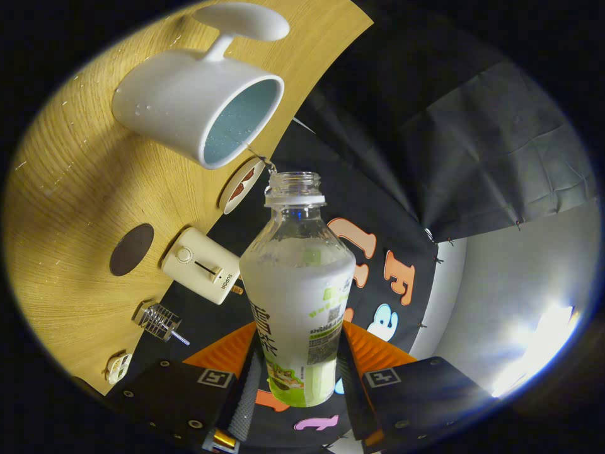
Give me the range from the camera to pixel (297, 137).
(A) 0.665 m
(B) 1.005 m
B
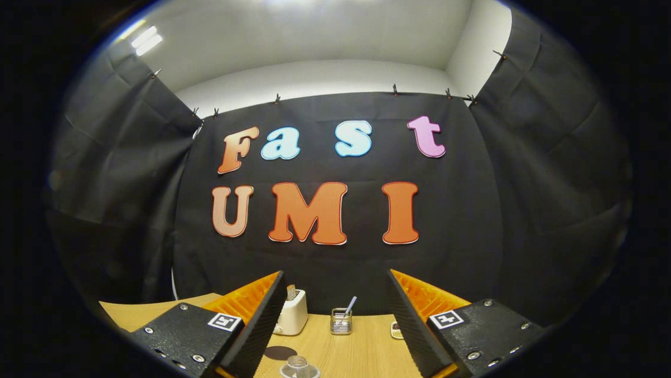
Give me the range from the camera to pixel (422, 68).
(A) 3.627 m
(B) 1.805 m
B
